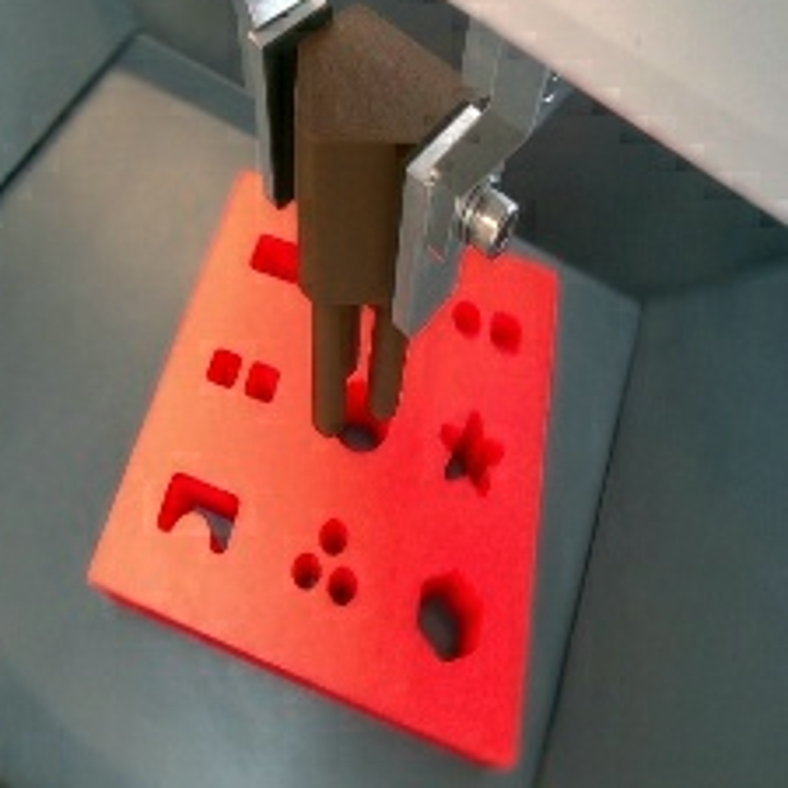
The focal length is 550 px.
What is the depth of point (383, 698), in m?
0.271
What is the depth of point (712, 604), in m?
0.283
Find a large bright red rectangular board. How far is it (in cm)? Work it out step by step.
Position in the image: (394, 579)
Edges: (163, 382), (536, 523)
Size in pixels = √((536 − 163)² + (523 − 382)²) = 399 px
Actual size ≈ 22.6 cm
Distance from the camera = focal length × actual size ÷ size in pixels = 550 × 22.6 ÷ 399 = 31.2 cm
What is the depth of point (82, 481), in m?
0.359
